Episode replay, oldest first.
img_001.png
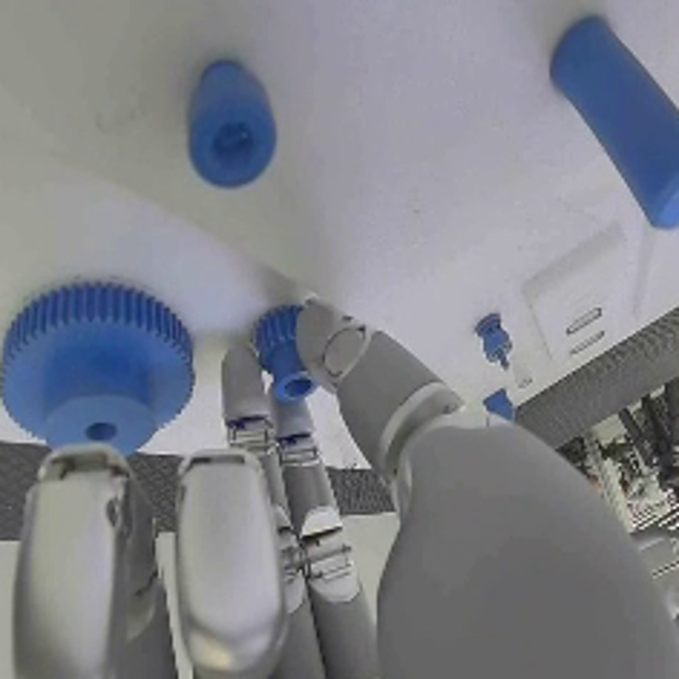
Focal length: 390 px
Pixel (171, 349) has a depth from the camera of 0.113 m.
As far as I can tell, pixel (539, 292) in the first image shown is 0.172 m from the camera.
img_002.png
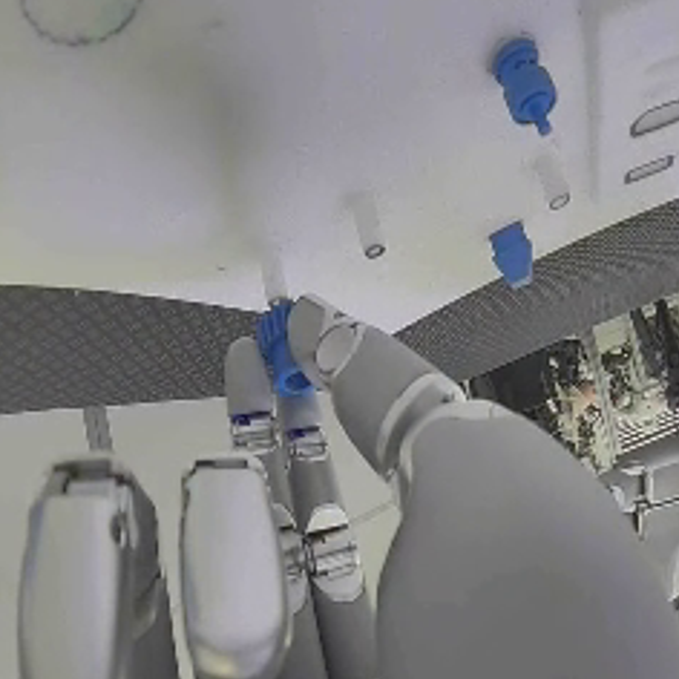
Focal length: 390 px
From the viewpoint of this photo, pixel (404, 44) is 0.095 m away.
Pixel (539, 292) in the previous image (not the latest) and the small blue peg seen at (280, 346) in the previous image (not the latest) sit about 0.123 m from each other.
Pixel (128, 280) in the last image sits 0.150 m from the camera.
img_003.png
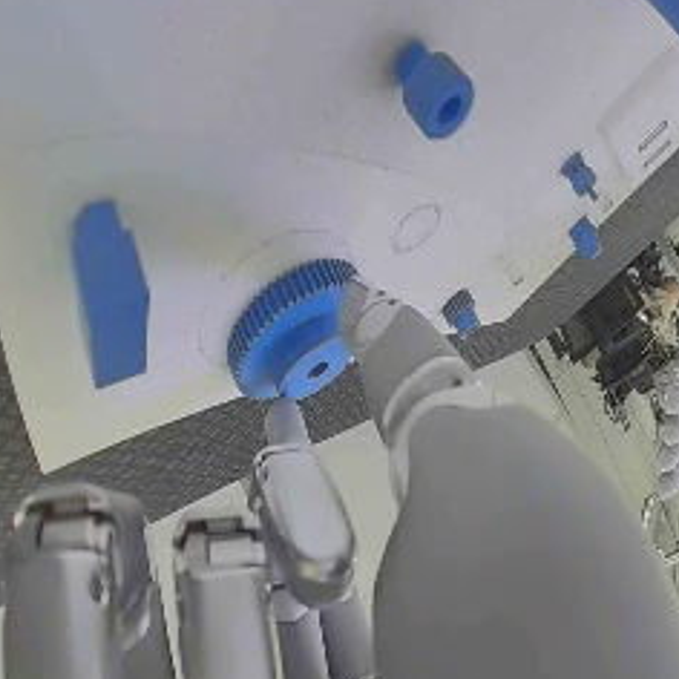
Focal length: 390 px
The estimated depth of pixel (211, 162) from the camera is 0.090 m.
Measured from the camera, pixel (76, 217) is 0.079 m away.
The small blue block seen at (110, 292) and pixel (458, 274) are 0.202 m apart.
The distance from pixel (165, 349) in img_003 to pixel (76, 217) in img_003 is 0.060 m.
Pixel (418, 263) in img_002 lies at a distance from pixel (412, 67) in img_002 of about 0.122 m.
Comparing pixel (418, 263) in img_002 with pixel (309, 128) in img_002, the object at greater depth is pixel (418, 263) in img_002.
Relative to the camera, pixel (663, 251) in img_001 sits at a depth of 0.171 m.
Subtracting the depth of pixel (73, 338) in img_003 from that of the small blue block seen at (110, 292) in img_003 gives -0.033 m.
